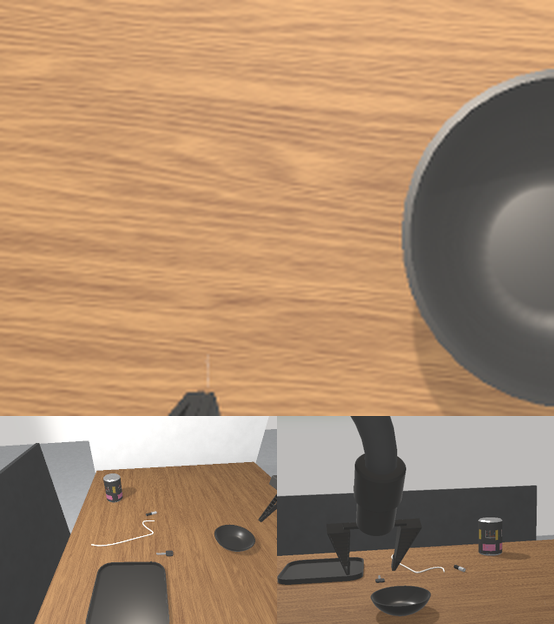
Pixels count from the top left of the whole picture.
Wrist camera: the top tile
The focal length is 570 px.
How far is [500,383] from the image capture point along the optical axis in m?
0.181

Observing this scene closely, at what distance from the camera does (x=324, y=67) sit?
10.01 inches

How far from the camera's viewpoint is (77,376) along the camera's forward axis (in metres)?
0.247

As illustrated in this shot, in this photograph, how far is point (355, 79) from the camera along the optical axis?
0.822 ft

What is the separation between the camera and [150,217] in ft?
0.838

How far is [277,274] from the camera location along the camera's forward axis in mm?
239

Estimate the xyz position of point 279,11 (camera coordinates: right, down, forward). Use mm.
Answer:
(4, -81, 264)

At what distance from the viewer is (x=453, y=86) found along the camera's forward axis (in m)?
0.241

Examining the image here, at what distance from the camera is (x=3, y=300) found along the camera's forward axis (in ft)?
0.855

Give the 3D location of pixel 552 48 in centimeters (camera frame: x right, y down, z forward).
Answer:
(11.6, -6.7, 23.6)

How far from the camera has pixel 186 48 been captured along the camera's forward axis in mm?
268
